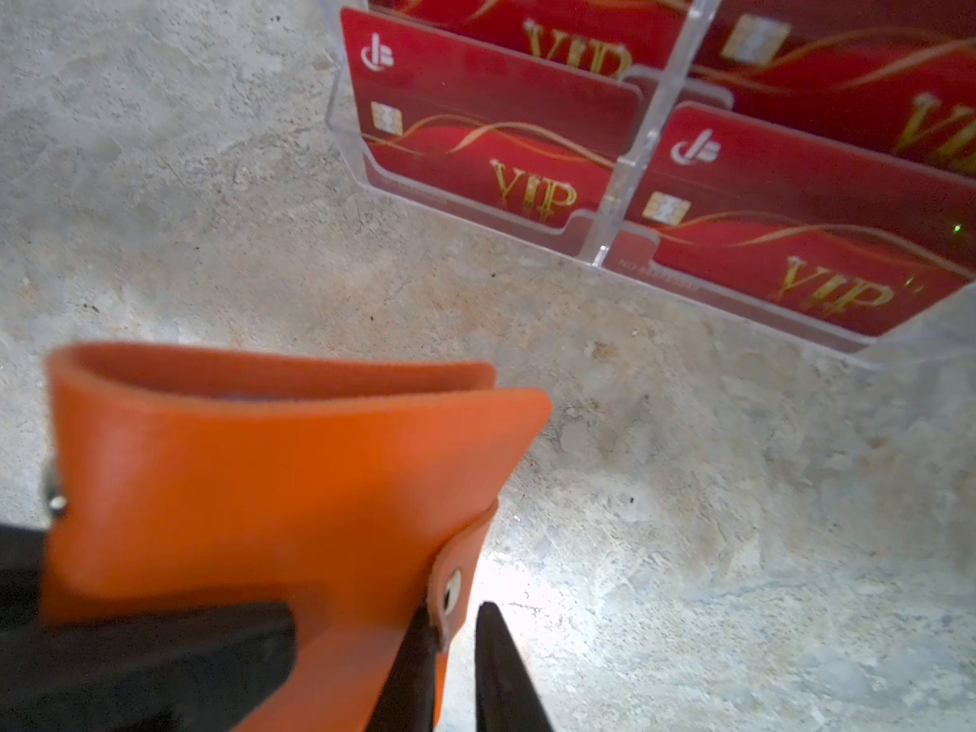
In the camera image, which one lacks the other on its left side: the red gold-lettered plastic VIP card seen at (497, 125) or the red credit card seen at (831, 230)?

The red gold-lettered plastic VIP card.

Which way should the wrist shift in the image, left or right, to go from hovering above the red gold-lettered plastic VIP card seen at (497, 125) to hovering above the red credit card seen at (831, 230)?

Right.

